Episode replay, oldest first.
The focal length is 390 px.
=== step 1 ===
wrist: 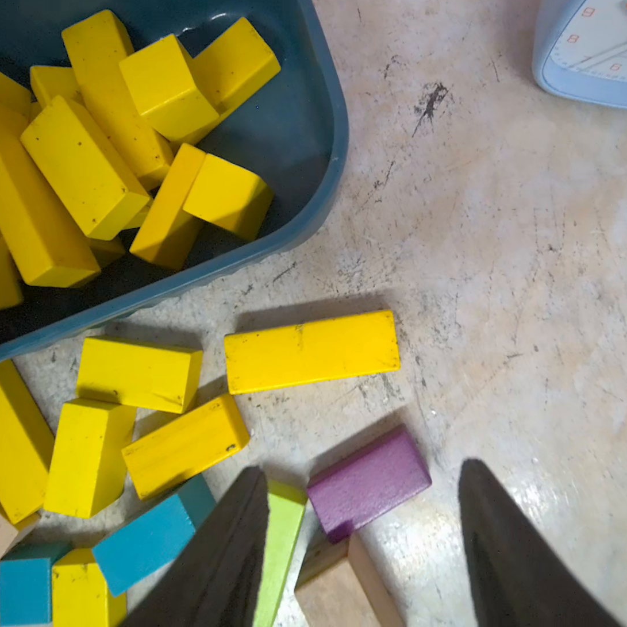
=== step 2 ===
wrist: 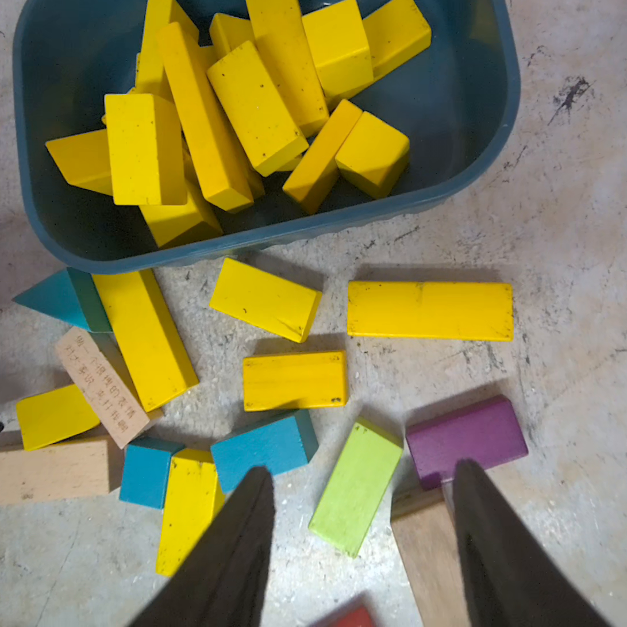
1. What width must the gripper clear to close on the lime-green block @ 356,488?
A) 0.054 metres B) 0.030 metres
B) 0.030 metres
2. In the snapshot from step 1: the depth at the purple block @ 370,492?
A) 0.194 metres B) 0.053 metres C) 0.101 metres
A) 0.194 metres
